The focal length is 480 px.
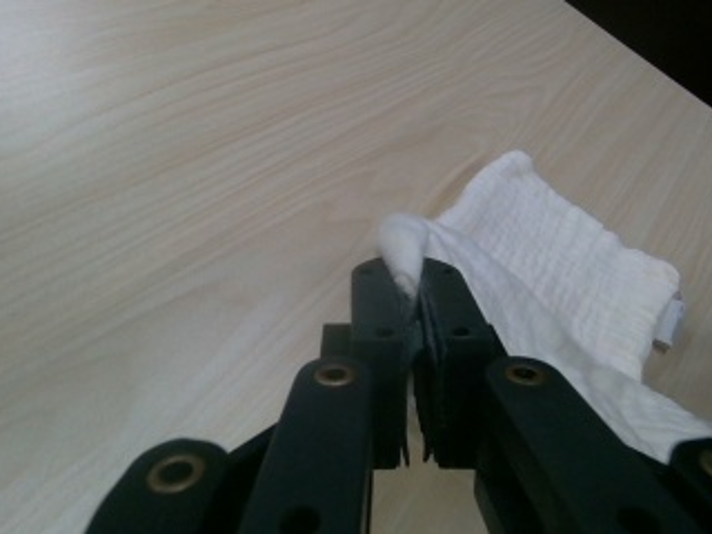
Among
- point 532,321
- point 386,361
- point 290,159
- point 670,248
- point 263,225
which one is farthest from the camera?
point 670,248

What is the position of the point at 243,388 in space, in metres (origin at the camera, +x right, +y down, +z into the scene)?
(-0.044, 0.048, 0.190)

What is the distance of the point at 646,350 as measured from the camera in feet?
0.84

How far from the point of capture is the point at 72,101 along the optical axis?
0.24 m

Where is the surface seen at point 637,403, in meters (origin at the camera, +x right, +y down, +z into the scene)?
(0.096, 0.047, 0.163)

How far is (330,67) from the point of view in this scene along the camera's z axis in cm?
32.0

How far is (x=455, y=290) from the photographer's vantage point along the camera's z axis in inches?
3.75

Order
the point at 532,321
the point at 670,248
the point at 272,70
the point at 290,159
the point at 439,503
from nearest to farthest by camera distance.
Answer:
the point at 532,321
the point at 439,503
the point at 290,159
the point at 272,70
the point at 670,248

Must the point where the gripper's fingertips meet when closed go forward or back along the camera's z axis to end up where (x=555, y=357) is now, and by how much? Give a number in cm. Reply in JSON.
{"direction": "forward", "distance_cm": 5.2}

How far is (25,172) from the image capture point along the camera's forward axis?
20.9 cm

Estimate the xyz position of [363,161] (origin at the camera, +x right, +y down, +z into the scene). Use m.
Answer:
(0.005, -0.062, 0.281)

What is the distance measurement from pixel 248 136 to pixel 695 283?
303 mm

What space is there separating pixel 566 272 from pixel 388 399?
8.84 inches

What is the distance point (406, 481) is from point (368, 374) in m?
0.14

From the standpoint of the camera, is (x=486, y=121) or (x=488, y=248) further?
(x=486, y=121)

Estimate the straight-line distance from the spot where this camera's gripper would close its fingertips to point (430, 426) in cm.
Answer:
3.5

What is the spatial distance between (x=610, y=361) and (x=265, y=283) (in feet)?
0.59

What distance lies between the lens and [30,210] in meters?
0.20

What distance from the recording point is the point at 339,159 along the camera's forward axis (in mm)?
276

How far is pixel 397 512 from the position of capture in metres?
0.18

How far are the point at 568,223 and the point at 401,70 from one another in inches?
6.27

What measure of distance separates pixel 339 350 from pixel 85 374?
0.13 metres

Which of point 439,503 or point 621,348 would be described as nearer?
point 439,503

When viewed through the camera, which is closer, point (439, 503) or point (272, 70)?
point (439, 503)

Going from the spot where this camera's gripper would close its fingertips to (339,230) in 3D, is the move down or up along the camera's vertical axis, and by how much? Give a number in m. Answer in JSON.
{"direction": "up", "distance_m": 0.025}

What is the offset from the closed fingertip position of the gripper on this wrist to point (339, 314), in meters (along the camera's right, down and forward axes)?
(-0.018, 0.015, 0.109)

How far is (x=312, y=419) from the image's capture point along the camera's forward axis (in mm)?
63
